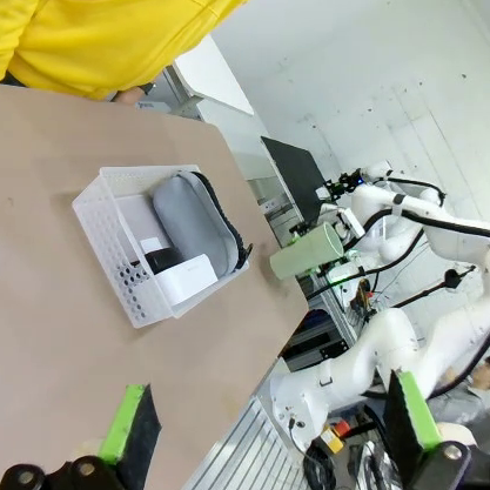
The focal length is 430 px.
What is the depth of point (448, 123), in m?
2.54
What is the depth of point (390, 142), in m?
2.73
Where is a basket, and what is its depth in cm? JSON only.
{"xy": [114, 210], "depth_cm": 51.3}
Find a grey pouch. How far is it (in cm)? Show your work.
Position in the image: (197, 228)
Edges: (169, 178), (228, 273)
Size in pixels = sqrt((228 - 169)**2 + (273 - 178)**2) = 112 px
True size ~ 18.4 cm
Distance = focal length * true size / size in pixels = 430 * 18.4 / 112 = 70.6 cm
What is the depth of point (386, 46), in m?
2.57
